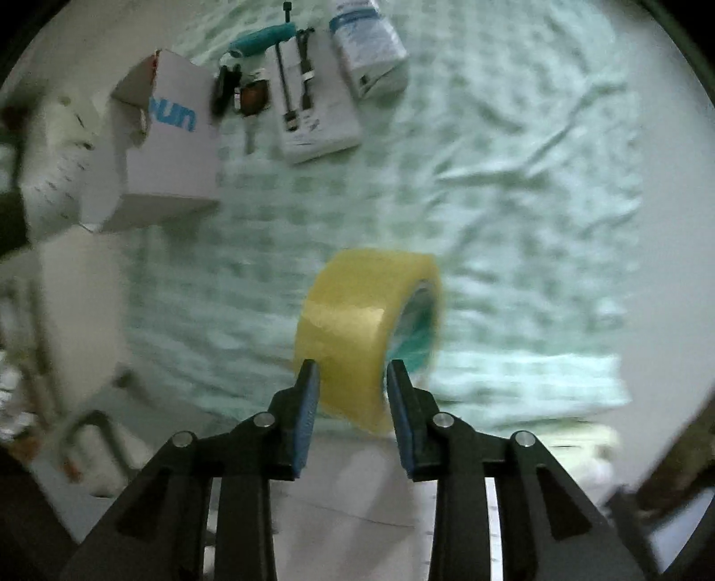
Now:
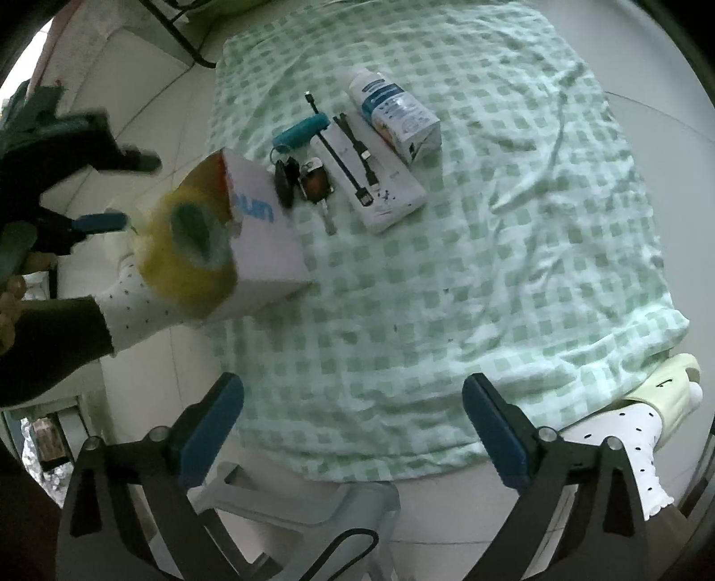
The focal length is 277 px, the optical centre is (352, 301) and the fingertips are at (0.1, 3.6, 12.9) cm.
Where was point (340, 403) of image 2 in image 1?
[213, 335]
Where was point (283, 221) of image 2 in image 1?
[206, 130]
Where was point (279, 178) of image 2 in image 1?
[216, 85]
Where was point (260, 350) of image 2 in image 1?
[157, 261]
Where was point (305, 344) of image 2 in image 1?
[195, 265]
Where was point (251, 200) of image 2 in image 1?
[172, 106]
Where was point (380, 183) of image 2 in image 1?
[314, 109]
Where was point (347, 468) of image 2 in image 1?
[214, 400]
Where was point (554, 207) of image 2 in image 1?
[515, 206]
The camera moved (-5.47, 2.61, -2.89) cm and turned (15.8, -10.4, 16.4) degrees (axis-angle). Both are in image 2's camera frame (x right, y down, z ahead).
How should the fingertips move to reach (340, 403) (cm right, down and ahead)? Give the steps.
Same point in image 1: (213, 335)
Lens distortion: too large to triangulate
Depth by eye ≈ 26.8 cm
Right of the camera ≈ -1.2 cm
Down from the camera ≈ 10.4 cm
From the fingertips = (right, down, depth) − fingertips = (-1.2, 10.4, 26.8) − (0.1, 3.6, 12.9) = (-1.3, 6.8, 13.9) cm
Between the fingers? no
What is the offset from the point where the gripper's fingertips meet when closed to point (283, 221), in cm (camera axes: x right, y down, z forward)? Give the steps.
Same point in image 1: (206, 130)
Lens distortion: too large to triangulate
Depth by eye ≈ 27.6 cm
Right of the camera ≈ -7.3 cm
Down from the camera ≈ -8.4 cm
From the fingertips = (right, down, depth) − fingertips = (-7.3, -8.4, 27.6) − (0.1, 3.6, 12.9) = (-7.4, -12.0, 14.7) cm
Between the fingers? no
